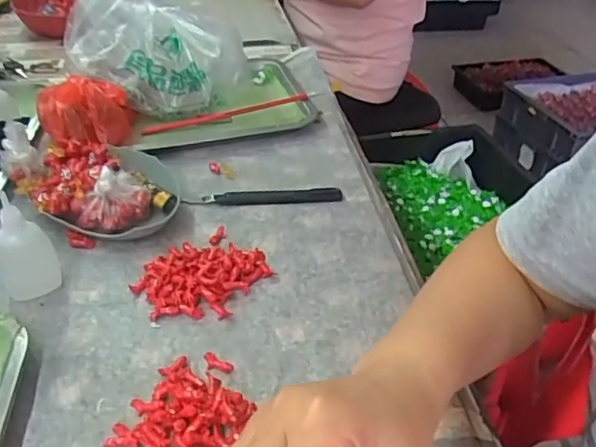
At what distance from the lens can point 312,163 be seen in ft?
2.025

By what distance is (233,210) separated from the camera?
551 millimetres

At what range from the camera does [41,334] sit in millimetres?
424

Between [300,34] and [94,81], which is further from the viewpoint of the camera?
[300,34]

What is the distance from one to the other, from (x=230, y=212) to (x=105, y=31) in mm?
285

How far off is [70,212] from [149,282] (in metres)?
0.115

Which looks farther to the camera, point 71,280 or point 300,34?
point 300,34

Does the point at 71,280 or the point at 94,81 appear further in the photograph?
the point at 94,81

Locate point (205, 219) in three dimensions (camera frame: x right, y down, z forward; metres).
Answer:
(-0.089, -0.003, 0.542)

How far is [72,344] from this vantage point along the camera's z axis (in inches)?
16.49

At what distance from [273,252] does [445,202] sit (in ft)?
1.749

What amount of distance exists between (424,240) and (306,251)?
0.418 metres

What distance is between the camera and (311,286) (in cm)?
47.2

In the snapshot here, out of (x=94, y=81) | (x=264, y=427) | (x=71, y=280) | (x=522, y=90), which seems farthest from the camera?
(x=522, y=90)

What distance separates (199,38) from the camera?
0.673 meters

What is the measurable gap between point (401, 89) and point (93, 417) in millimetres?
1067

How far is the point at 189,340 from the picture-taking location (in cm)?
42.6

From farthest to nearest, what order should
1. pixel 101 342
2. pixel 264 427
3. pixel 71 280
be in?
pixel 71 280, pixel 101 342, pixel 264 427

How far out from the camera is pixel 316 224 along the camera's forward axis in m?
0.533

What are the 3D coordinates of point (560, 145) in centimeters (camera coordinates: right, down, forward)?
(78.7, -23.3, 175.8)

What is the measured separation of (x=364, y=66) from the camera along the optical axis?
1.164 m

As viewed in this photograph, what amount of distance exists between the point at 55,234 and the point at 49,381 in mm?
172

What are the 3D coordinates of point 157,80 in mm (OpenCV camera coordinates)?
(-162, -165, 644)
